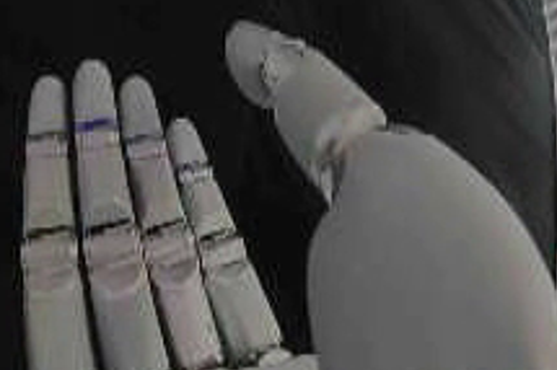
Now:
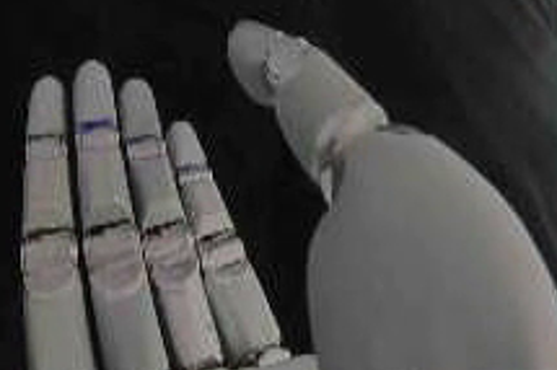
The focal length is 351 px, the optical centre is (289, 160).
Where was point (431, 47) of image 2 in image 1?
[405, 52]
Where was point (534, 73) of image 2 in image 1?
[511, 77]
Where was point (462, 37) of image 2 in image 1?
[437, 41]
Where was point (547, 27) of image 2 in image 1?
[524, 31]
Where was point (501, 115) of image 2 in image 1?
[477, 119]
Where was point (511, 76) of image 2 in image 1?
[487, 80]
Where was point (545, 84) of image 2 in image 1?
[522, 87]
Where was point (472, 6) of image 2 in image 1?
[448, 10]
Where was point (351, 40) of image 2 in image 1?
[322, 45]
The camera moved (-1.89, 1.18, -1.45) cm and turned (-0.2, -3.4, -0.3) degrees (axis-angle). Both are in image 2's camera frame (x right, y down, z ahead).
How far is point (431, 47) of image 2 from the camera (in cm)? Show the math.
Same point in image 1: (405, 52)
Lens distortion: too large to triangulate
Depth by eye ≈ 79.9 cm
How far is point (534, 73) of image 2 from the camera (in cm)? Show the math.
Same point in image 1: (511, 77)
Lens distortion: too large to triangulate
Depth by eye ≈ 101.0 cm
